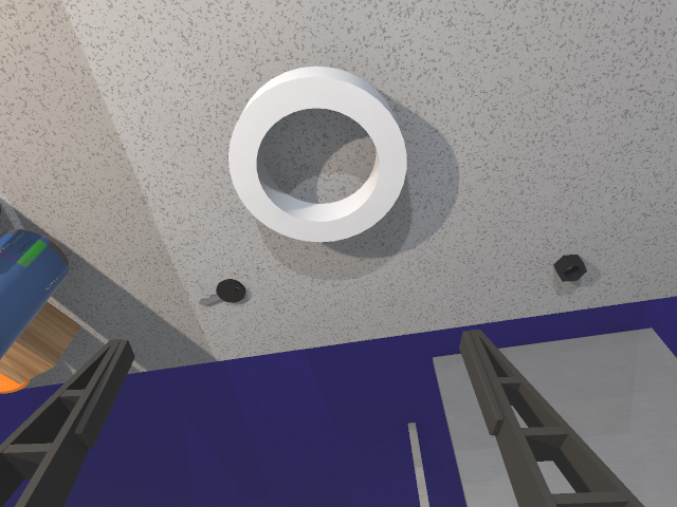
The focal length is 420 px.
Compute the depth of the nut @ (x=572, y=271) in camera coordinates. [centimetres] A rough figure will do. Spell it out.
thirty-four centimetres
depth check: the cube @ (x=39, y=344) vs the spot at (x=446, y=150), which is farther
the cube @ (x=39, y=344)
What margin of depth does the spot at (x=430, y=368) have over the key @ (x=226, y=293) in centimetres? A rough figure will do. Spell it out.
one hundred twenty-seven centimetres
